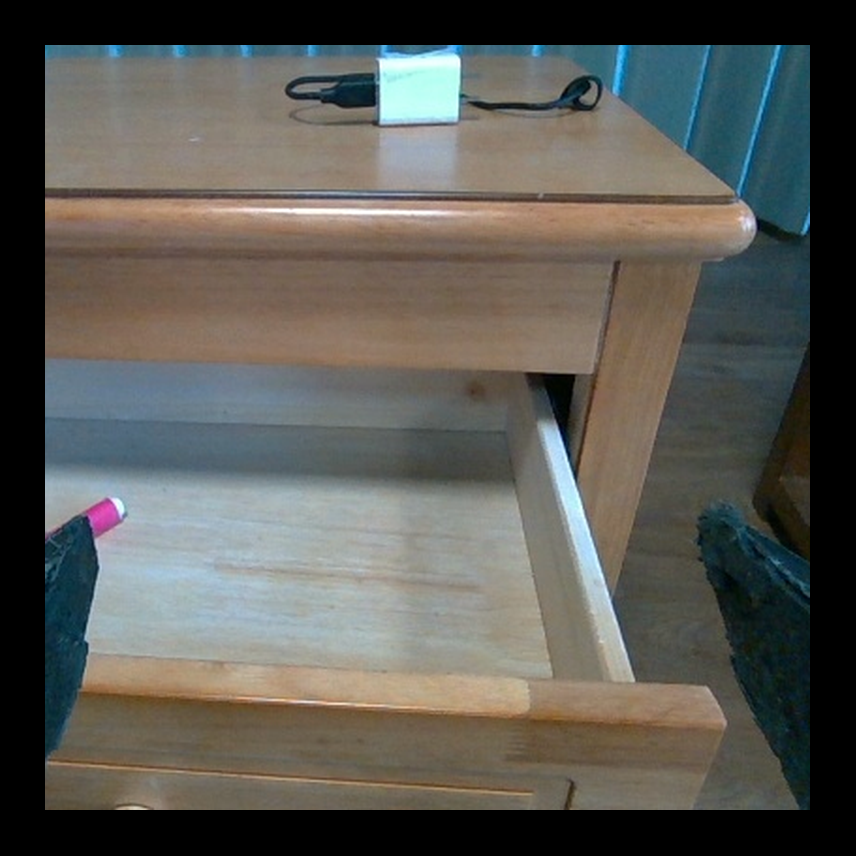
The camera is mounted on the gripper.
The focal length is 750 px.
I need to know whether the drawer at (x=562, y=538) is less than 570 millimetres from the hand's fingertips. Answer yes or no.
yes

